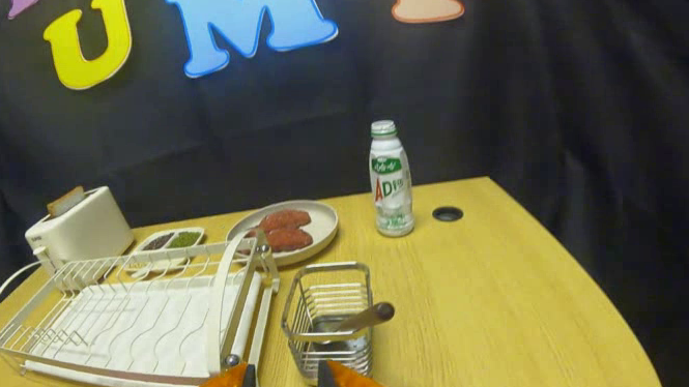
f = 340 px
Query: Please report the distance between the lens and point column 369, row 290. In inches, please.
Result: From the lens, point column 369, row 290 is about 12.2 in away.
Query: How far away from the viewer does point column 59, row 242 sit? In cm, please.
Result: Point column 59, row 242 lies at roughly 45.2 cm from the camera.
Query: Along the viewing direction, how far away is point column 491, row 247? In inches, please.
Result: The distance between the lens and point column 491, row 247 is 18.3 in.
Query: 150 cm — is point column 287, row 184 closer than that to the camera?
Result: yes
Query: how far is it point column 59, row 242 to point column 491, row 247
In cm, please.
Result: Going straight from point column 59, row 242 to point column 491, row 247 covers 73.3 cm.
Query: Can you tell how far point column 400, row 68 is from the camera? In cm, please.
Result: The z-distance from the camera to point column 400, row 68 is 66.8 cm.
